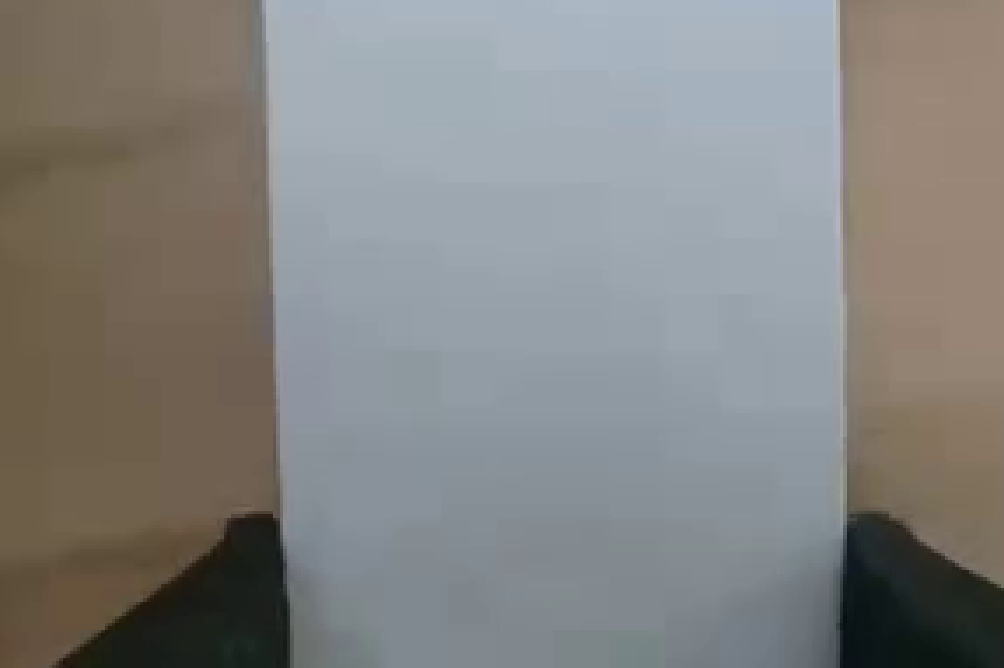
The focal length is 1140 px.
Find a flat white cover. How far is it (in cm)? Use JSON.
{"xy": [547, 155], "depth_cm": 10.7}
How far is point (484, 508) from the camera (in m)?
0.108
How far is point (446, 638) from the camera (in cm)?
10.8
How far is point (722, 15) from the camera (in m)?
0.106
